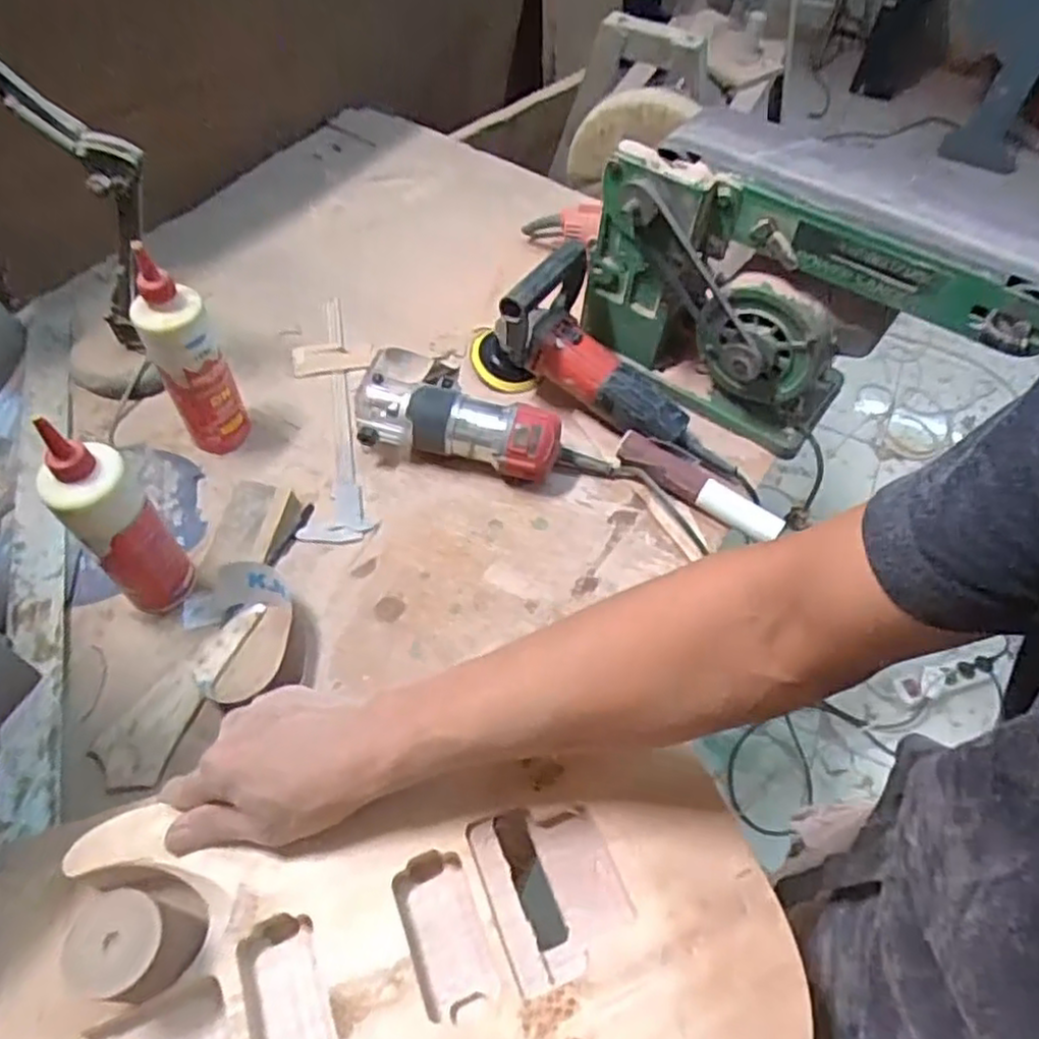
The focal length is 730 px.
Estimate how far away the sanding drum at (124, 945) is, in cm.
39.3
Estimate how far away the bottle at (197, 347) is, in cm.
72.4
